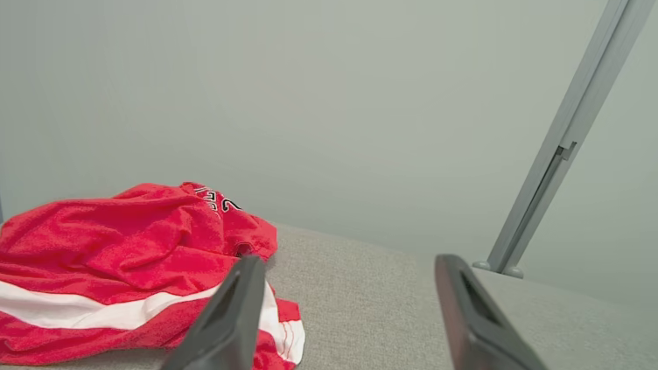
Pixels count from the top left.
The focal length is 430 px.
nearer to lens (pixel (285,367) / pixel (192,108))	Pixel (285,367).
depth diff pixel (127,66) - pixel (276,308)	43 centimetres.
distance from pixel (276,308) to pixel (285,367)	5 centimetres.
